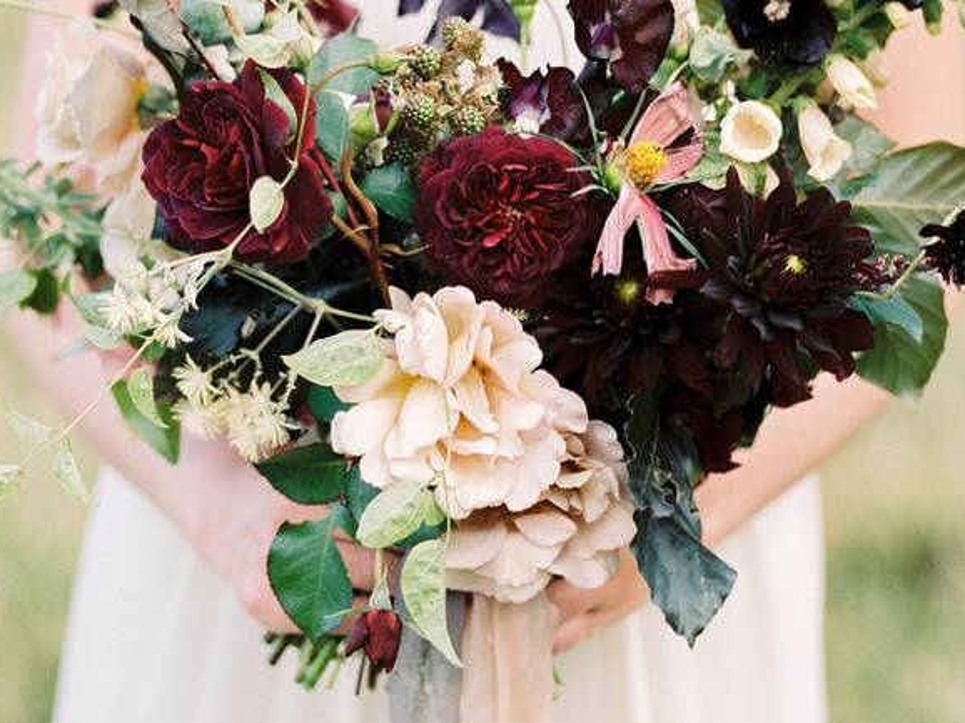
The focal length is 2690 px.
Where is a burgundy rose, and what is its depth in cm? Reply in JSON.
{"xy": [231, 166], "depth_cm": 100.8}
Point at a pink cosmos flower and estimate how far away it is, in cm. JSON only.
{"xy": [646, 169], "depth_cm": 103.2}
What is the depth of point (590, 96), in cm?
107.5
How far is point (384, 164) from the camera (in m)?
1.085
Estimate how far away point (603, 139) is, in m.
1.065
